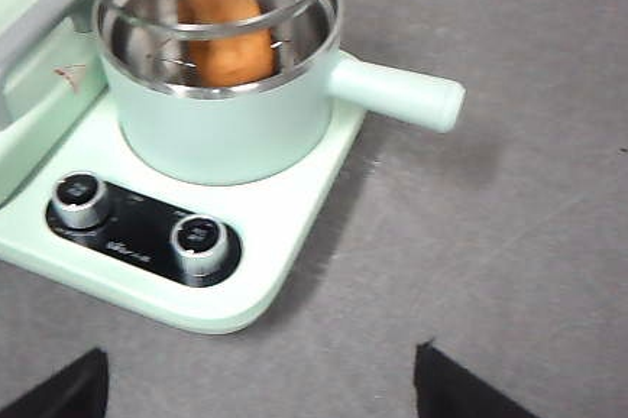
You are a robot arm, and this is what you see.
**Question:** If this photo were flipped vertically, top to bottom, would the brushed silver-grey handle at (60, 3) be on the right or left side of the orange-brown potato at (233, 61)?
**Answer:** left

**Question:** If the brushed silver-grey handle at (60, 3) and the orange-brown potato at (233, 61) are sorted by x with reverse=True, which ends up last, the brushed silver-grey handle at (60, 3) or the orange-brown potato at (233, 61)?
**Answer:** the brushed silver-grey handle

